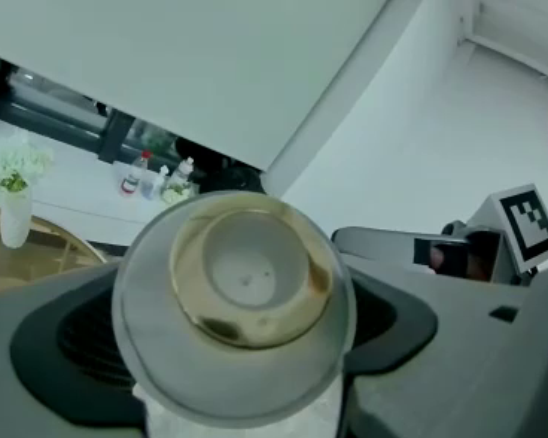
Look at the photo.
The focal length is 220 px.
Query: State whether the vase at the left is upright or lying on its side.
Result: Upright
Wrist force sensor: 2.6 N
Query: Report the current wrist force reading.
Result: The wrist force sensor reads 2.6 N.
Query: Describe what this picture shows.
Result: A gripper holds a pale, round cup-like object with a gold-toned band on a saucer, with bottles and a vase of flowers on a white surface behind and a second gripper with a black-and-white marker at the right.
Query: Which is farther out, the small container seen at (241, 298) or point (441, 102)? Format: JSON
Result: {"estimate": "point (441, 102)"}
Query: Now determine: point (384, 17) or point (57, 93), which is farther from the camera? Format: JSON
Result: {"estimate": "point (384, 17)"}
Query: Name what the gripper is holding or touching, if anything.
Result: A round cup-like object on a saucer
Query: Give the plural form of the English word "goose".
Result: Geese
